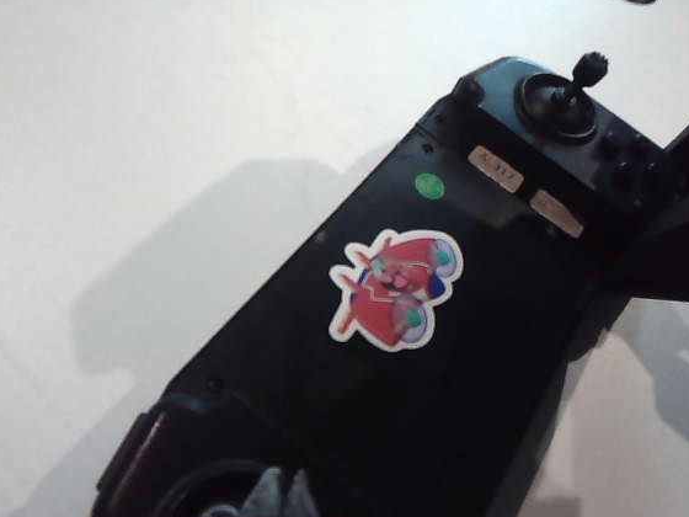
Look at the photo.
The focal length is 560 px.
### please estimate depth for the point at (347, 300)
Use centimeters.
15.4 centimeters or so.

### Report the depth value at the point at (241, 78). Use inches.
8.3 inches from the camera.

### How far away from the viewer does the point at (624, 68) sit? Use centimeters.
The depth is 29.3 centimeters.

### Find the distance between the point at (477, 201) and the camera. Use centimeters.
Estimated at 18.3 centimeters.

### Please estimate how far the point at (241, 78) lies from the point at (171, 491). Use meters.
The distance is about 0.152 meters.

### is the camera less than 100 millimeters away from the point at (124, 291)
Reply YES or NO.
NO

